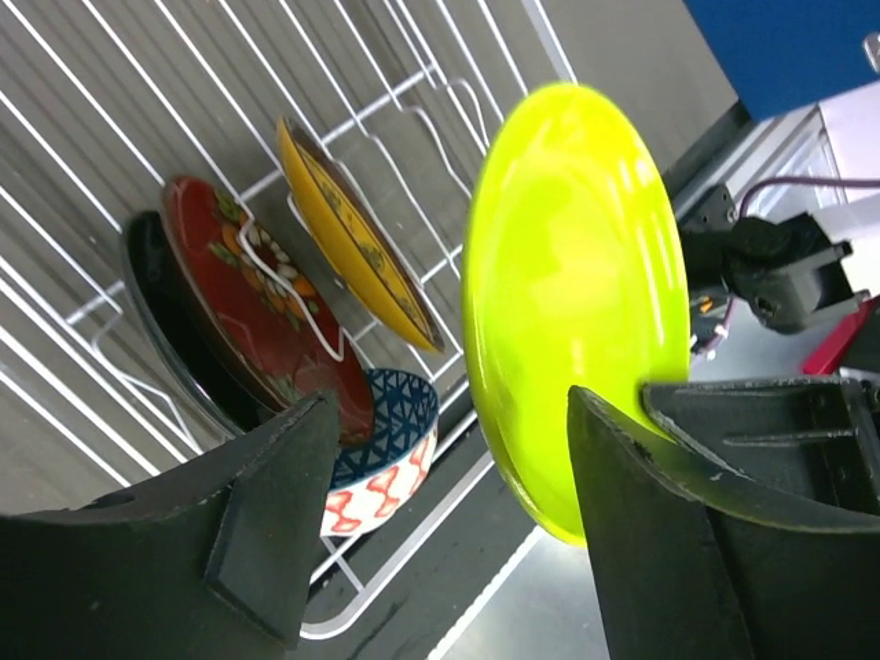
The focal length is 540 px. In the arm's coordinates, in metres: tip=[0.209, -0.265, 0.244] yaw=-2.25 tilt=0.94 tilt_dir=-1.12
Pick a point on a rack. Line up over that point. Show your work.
Rack: pixel (160, 90)
Going straight down, the gripper lands at: (450, 400)
Error right in the image ≈ -0.063 m
Error up in the image ≈ 0.148 m
Image right, in the arm's axes = (cos(yaw), sin(yaw)) = (cos(-2.25), sin(-2.25)) = (-0.628, -0.778)
Image up, in the arm's axes = (-sin(yaw), cos(yaw)) = (0.778, -0.628)
Move = error right * image right + error up * image up = -0.063 * (-0.628, -0.778) + 0.148 * (0.778, -0.628) = (0.155, -0.044) m
New position = tip + move = (0.209, -0.265) + (0.155, -0.044) = (0.364, -0.309) m
Distance to move = sqrt(0.155^2 + (-0.044)^2) = 0.161 m
Already lined up (within 0.02 m)? 0.161 >= 0.02, so no
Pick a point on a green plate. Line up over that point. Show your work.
Green plate: pixel (575, 285)
Going straight down, the gripper lands at: (450, 400)
Error right in the image ≈ 0.068 m
Error up in the image ≈ 0.033 m
Image right, in the arm's axes = (cos(yaw), sin(yaw)) = (cos(-2.25), sin(-2.25)) = (-0.628, -0.778)
Image up, in the arm's axes = (-sin(yaw), cos(yaw)) = (0.778, -0.628)
Move = error right * image right + error up * image up = 0.068 * (-0.628, -0.778) + 0.033 * (0.778, -0.628) = (-0.017, -0.074) m
New position = tip + move = (0.209, -0.265) + (-0.017, -0.074) = (0.192, -0.339) m
Distance to move = sqrt((-0.017)^2 + (-0.074)^2) = 0.076 m
Already lined up (within 0.02 m)? 0.076 >= 0.02, so no
